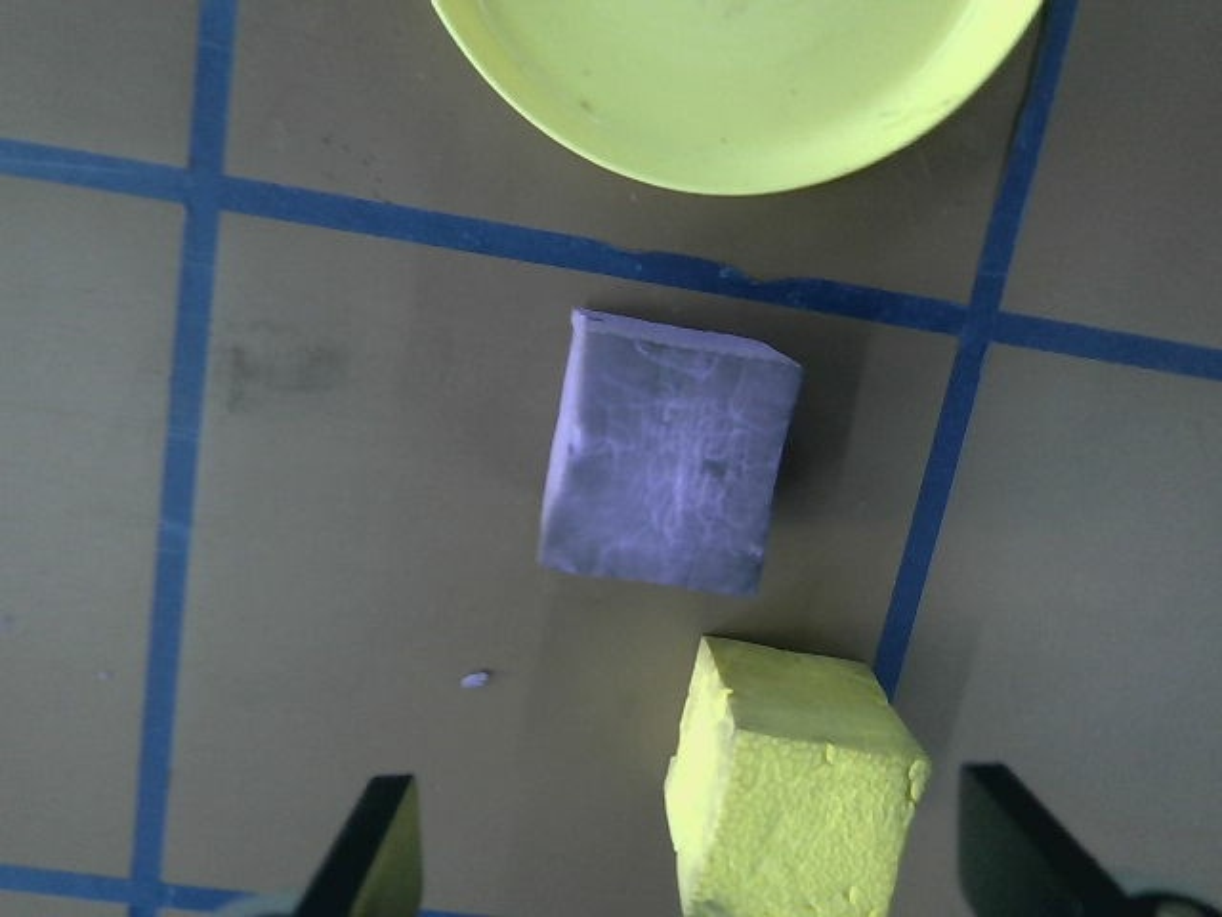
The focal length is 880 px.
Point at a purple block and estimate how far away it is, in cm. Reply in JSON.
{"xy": [669, 476], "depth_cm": 21.9}
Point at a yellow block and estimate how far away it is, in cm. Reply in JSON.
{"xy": [793, 791], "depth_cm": 23.7}
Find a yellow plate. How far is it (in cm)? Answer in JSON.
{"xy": [736, 79], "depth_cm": 25.4}
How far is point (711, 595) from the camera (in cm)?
29.5
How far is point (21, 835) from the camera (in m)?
0.299
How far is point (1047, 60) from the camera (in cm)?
26.3
